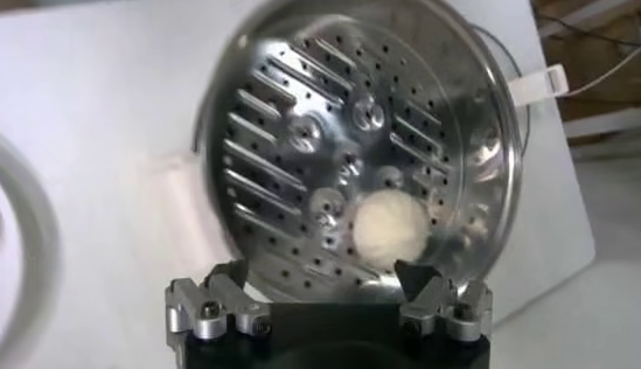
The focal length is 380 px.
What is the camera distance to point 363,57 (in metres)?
0.392

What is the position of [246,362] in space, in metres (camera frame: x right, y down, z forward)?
(-0.026, 0.062, 0.134)

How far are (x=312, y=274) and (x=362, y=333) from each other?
0.712 feet

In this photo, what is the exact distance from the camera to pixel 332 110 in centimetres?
37.8

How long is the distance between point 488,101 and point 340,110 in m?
0.146

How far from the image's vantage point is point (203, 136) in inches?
10.34

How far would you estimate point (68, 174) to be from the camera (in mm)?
406

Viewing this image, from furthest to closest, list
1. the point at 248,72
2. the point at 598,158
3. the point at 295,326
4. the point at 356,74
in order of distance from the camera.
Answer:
the point at 598,158
the point at 356,74
the point at 248,72
the point at 295,326

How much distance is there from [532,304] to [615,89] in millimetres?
1876

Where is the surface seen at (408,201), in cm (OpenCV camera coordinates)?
(8.3, 1.6, 37.0)

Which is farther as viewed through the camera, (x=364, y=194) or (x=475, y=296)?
(x=364, y=194)

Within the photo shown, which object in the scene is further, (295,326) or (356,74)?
(356,74)

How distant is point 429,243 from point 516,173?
109mm

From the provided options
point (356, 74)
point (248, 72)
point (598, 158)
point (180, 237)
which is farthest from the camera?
point (598, 158)

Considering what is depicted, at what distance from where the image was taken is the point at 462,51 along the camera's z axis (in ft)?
1.204

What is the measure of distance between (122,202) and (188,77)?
16.9cm

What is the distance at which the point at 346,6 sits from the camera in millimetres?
355

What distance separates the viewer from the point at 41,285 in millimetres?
391

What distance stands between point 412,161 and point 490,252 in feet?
0.389

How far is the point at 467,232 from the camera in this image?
391 mm

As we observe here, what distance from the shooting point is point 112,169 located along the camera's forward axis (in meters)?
0.424

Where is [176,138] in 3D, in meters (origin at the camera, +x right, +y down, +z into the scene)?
(-0.174, -0.056, 0.455)

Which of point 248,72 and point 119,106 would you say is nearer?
point 248,72
